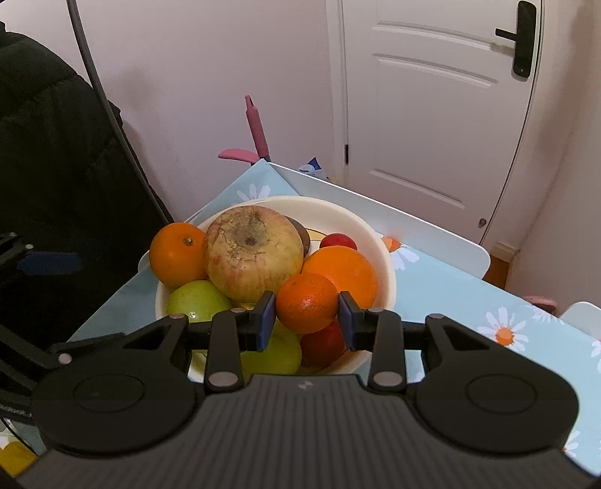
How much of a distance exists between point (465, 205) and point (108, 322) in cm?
127.4

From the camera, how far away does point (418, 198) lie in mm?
1246

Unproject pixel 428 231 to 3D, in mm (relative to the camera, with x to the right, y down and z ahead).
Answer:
(116, -2, 245)

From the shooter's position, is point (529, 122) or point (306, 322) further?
point (529, 122)

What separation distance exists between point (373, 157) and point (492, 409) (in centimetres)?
132.1

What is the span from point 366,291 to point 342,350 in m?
0.045

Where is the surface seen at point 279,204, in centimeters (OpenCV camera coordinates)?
(-2.6, -3.0, 28.8)

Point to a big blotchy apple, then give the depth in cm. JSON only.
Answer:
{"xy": [253, 249], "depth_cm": 17.7}

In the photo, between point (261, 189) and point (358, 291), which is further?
point (261, 189)

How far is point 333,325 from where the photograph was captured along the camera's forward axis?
0.600 ft

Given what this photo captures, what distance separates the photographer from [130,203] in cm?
48.7

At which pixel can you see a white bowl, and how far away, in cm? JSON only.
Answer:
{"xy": [387, 263], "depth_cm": 22.0}

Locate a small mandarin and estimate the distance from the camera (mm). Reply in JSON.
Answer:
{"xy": [306, 302], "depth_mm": 128}

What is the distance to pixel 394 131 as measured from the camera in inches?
43.27

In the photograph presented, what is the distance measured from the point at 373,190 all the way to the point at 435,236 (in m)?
1.200

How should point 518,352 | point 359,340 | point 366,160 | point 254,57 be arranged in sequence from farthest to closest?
point 366,160
point 254,57
point 518,352
point 359,340

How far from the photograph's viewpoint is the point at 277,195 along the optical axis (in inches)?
12.51

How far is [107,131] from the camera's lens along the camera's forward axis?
1.352 ft

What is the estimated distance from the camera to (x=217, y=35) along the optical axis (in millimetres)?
612

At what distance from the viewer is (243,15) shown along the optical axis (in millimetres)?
634
